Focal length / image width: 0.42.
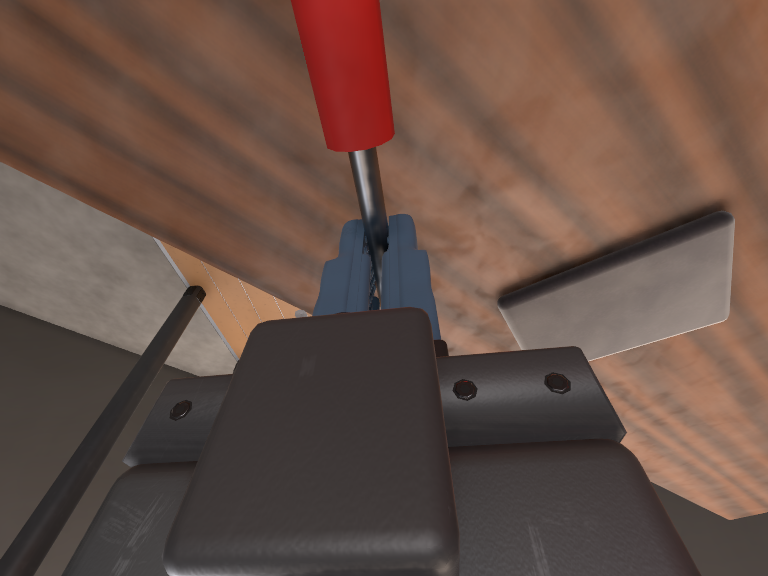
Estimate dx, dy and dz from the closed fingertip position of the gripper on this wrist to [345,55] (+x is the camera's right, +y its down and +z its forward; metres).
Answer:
(-0.009, -0.042, -0.066)

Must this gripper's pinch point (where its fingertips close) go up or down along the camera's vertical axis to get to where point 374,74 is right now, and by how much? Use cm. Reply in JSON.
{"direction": "up", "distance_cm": 4.0}

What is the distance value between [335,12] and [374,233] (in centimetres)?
7.0

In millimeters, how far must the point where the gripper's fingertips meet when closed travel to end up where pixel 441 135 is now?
111

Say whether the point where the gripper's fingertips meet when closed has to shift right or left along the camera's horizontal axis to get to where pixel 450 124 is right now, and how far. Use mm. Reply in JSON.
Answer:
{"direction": "right", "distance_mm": 44}

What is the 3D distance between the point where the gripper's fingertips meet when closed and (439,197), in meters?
0.11

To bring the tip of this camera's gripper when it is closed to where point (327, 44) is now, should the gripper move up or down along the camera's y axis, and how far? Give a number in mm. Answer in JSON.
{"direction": "up", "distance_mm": 44}

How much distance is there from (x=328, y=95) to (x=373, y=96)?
1.3 cm

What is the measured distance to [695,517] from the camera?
52.05 inches

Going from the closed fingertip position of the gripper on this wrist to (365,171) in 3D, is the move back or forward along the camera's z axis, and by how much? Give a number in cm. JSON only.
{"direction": "back", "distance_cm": 3.8}

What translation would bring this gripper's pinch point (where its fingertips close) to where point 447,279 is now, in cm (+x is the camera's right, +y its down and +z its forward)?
(5.8, 1.3, 14.7)

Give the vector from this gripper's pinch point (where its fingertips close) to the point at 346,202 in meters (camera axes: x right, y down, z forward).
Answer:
(-0.027, -0.044, 0.099)

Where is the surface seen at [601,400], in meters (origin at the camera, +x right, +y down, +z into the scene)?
(0.040, 0.021, 0.062)

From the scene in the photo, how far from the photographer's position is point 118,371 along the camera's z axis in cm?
154.4

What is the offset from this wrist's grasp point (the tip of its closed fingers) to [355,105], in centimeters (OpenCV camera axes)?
(-0.7, -3.3, -5.8)

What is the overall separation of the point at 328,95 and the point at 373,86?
0.044 feet

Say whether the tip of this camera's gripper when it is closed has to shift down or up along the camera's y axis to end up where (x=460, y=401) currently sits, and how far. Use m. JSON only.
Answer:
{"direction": "down", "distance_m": 0.043}

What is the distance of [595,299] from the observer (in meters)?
0.30

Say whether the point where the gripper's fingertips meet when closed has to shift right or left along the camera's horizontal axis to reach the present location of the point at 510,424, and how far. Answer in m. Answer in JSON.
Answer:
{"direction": "right", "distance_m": 0.024}

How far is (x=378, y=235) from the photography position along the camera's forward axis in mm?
136
